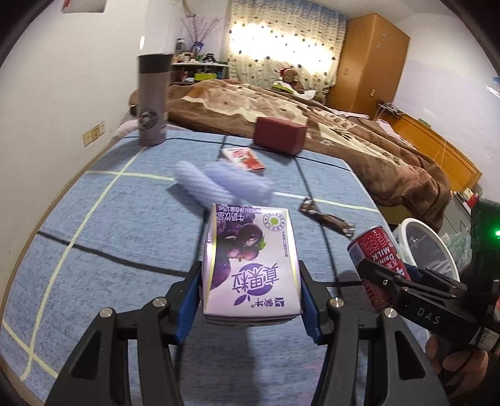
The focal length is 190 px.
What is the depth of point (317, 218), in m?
0.269
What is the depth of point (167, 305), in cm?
7.2
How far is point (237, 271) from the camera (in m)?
0.093
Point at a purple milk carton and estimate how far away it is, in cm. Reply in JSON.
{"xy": [250, 262], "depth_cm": 9.7}
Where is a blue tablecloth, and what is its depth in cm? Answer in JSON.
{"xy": [109, 237], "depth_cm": 18.2}
